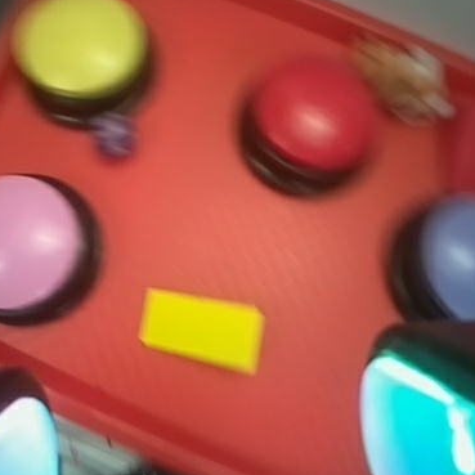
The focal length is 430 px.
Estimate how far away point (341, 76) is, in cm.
23.9
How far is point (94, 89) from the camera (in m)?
0.235
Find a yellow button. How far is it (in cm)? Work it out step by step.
Location: (81, 40)
Edges: (13, 43), (146, 43)
Apparent span = 146 - 13 = 133 px
True span ~ 7.6 cm
Depth = focal length * true span / apparent span = 430 * 7.6 / 133 = 24.6 cm
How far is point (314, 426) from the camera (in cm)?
23.2
